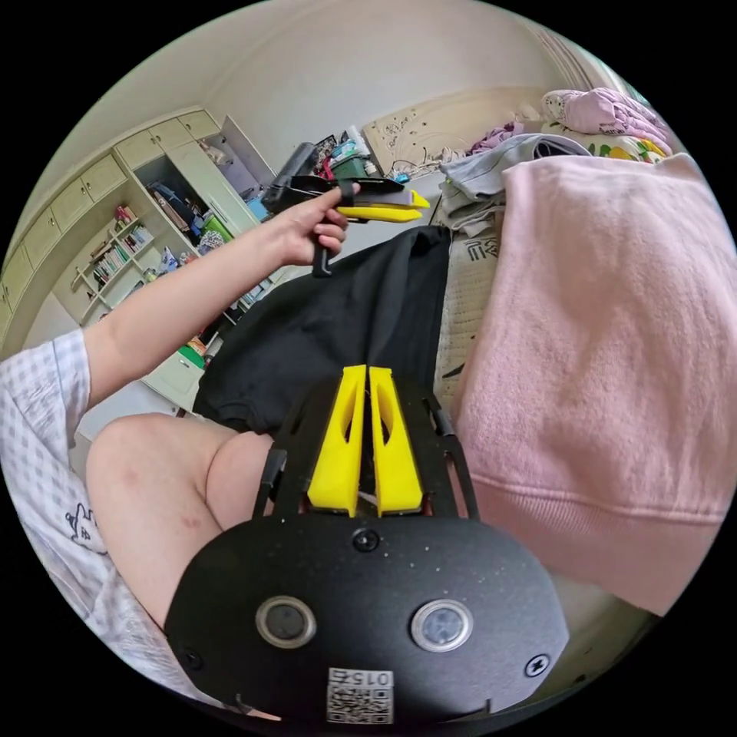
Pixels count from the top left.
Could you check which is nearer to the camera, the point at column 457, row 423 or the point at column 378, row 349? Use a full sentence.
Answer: Between the point at column 457, row 423 and the point at column 378, row 349, the one that comes first in depth is the point at column 457, row 423.
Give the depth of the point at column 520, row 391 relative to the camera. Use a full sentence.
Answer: Judging by eye, the point at column 520, row 391 is 12.0 centimeters from the camera.
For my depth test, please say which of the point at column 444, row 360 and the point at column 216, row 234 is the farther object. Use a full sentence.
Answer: Seen from the camera, of the point at column 444, row 360 and the point at column 216, row 234 the further one is the point at column 216, row 234.
